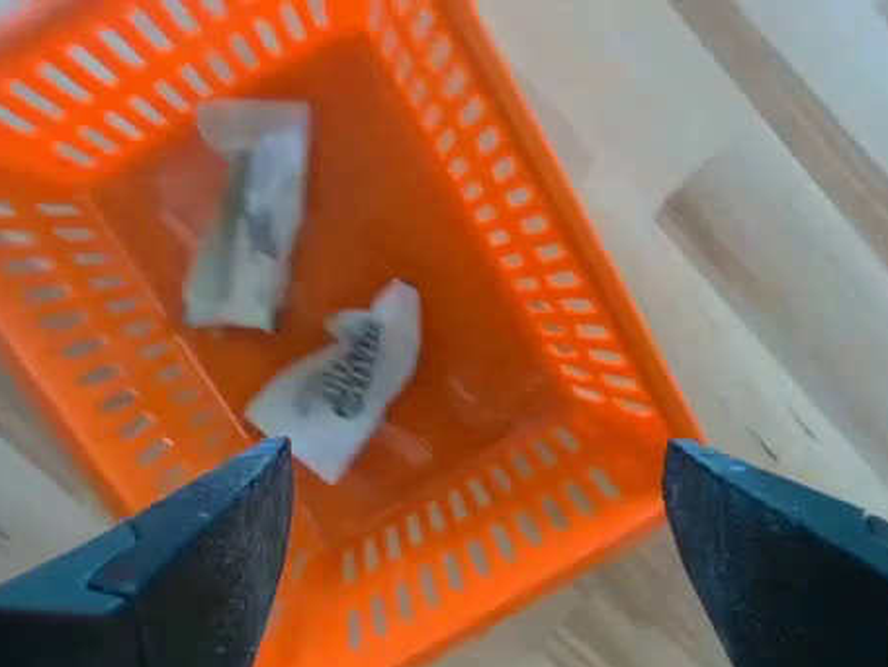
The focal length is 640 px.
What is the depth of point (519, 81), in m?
0.178
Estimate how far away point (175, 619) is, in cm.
6.6
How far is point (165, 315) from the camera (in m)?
0.178
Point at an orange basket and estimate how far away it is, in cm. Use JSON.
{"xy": [36, 155], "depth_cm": 14.5}
